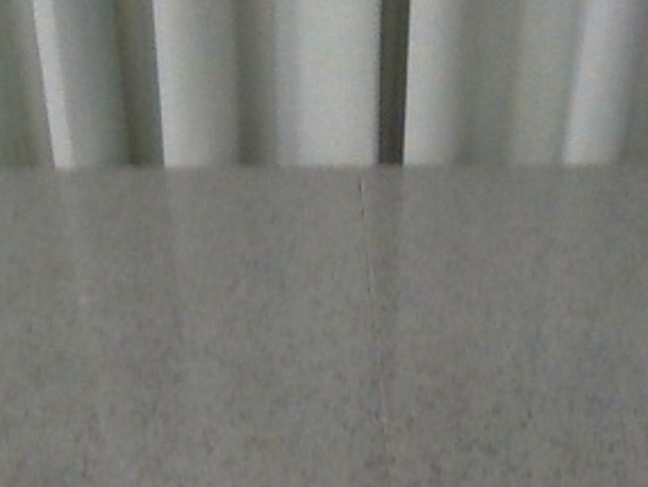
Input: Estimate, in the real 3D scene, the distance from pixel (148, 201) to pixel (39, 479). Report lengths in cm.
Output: 27.9 centimeters
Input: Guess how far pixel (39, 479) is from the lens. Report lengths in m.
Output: 0.351 meters
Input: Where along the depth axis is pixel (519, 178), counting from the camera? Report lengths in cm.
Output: 64.2 centimeters
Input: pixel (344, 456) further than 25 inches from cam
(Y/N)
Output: N
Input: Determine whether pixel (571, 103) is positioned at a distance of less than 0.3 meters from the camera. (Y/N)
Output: N
